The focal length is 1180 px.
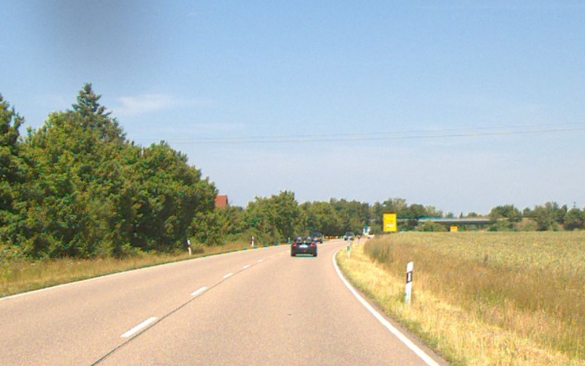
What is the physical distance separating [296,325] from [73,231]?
3853 cm

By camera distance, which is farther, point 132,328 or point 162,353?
point 132,328

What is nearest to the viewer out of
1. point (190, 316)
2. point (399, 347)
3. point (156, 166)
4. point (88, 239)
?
point (399, 347)

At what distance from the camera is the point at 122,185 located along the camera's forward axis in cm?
6694

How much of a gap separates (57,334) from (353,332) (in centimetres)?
457

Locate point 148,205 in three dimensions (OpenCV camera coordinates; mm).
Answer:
(-9079, 1380, 74633)

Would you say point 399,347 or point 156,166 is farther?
point 156,166

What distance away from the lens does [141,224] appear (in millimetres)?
75165

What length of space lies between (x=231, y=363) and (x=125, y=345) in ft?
8.16

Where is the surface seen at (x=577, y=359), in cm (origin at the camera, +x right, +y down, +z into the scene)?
(374, 220, 1539)

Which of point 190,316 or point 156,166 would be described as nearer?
point 190,316

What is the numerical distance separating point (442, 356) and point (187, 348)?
331cm

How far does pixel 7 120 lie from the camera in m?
47.1

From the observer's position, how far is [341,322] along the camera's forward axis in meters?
20.1

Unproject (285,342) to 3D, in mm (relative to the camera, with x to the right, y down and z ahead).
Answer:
(-96, 2136, 16547)

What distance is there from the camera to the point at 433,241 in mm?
76445

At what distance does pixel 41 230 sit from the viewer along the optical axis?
157 ft

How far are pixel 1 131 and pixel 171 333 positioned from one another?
30958 mm

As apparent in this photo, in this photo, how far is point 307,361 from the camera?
14.1 metres

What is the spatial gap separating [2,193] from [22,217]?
3.89 ft

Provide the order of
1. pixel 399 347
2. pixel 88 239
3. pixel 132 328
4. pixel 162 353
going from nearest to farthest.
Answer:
pixel 162 353 < pixel 399 347 < pixel 132 328 < pixel 88 239

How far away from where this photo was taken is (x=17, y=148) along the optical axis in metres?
47.8

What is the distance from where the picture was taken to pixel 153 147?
78512 mm
